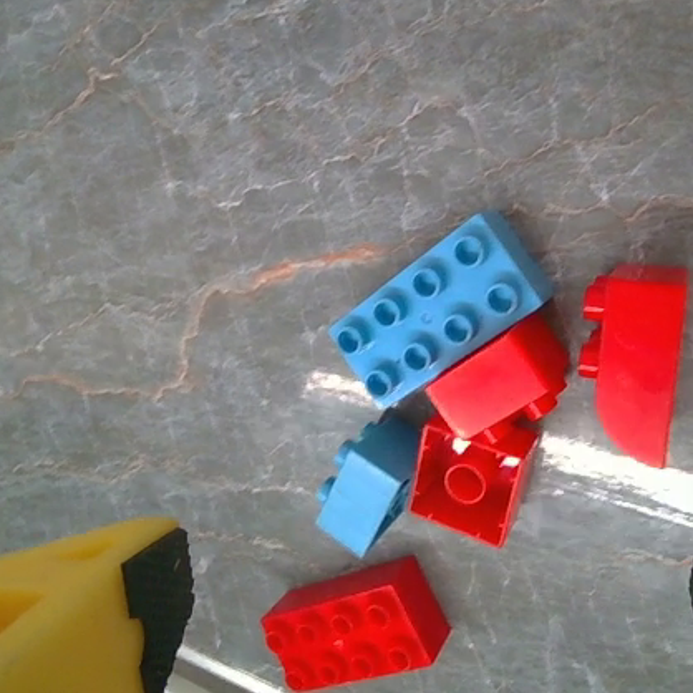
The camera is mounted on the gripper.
In image coordinates, the gripper lies on the following side of the red lego @ (373, 622): right.
The correct sideways move for the gripper to line up with the blue brick @ (476, 282) is to the right.
Vertical direction in the photo, the blue brick @ (476, 282) to the red lego @ (373, 622): down.
